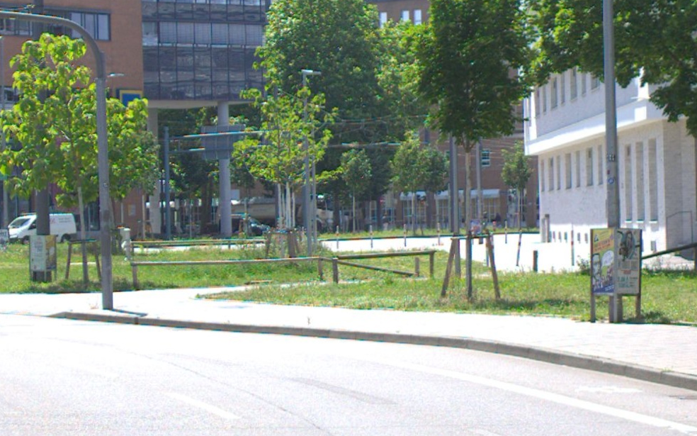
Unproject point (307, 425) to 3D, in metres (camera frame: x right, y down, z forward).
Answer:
(-0.32, 1.64, 19.37)

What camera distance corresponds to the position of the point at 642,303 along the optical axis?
124 feet

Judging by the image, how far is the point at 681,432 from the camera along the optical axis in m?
19.0

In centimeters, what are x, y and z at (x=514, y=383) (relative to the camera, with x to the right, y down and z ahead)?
(168, 166, 2463)

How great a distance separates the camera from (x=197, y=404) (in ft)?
69.8

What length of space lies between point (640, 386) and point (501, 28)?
55.9 ft

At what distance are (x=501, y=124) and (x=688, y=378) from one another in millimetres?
15975

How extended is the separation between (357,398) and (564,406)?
6.62 feet

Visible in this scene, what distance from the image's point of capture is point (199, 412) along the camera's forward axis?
20366mm

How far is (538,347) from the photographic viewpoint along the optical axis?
28.9m

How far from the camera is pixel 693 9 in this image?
51407 millimetres

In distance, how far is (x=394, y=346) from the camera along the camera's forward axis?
31541mm

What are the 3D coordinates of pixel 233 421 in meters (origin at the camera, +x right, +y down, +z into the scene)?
(-0.93, 1.64, 19.61)

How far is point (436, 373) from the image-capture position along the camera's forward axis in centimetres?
2592

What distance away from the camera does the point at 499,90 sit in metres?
40.0
